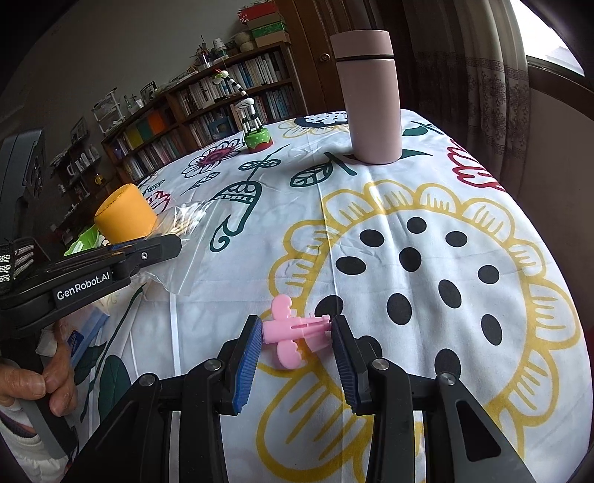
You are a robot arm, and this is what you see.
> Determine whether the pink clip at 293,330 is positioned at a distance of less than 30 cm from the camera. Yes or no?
yes
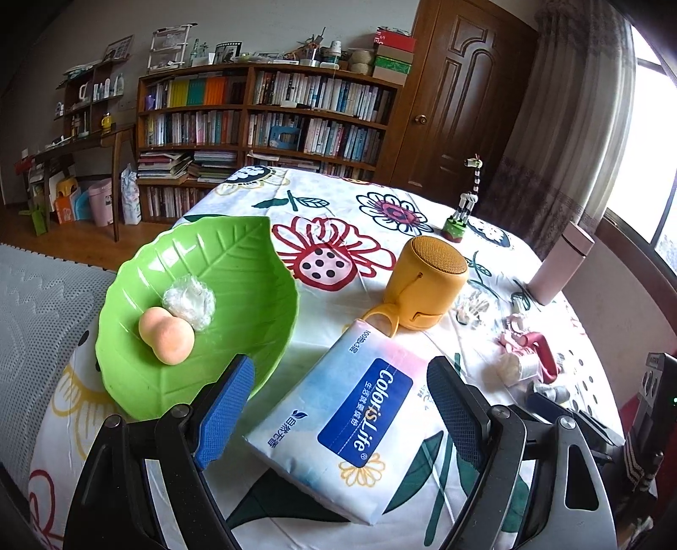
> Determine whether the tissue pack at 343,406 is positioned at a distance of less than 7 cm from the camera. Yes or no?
no
